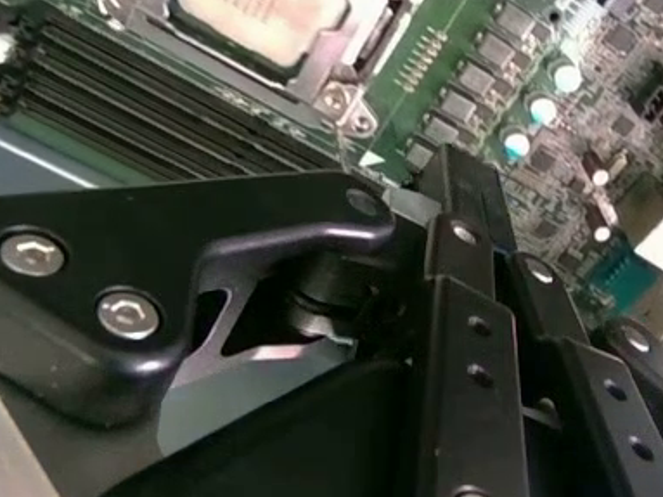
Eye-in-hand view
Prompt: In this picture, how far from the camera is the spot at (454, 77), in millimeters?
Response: 211 mm

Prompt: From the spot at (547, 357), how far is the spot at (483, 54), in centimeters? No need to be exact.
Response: 13 cm

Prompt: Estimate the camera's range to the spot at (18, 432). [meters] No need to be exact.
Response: 0.07 m

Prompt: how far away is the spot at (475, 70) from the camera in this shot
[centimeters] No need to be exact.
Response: 20 cm

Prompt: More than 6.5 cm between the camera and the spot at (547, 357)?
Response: yes

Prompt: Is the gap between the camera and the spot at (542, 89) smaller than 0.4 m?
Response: yes

